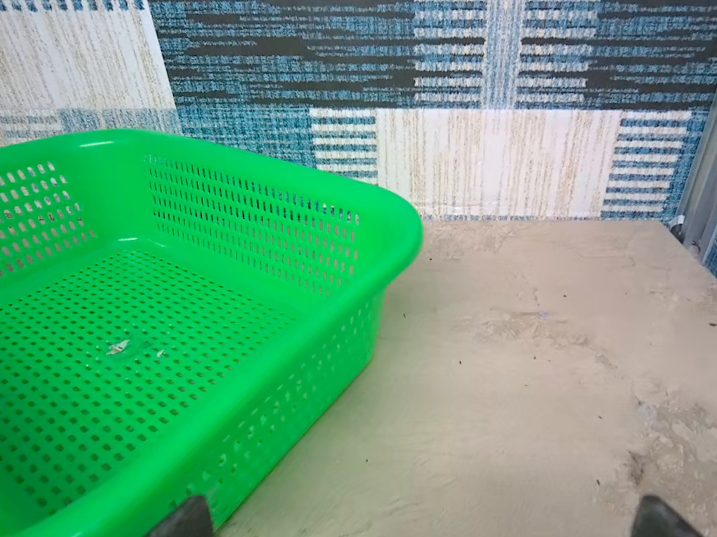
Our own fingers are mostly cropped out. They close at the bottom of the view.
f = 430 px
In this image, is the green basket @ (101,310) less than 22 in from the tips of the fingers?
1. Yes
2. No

1

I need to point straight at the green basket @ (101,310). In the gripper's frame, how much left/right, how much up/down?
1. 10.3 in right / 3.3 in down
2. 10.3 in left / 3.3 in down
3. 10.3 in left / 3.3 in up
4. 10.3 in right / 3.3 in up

2

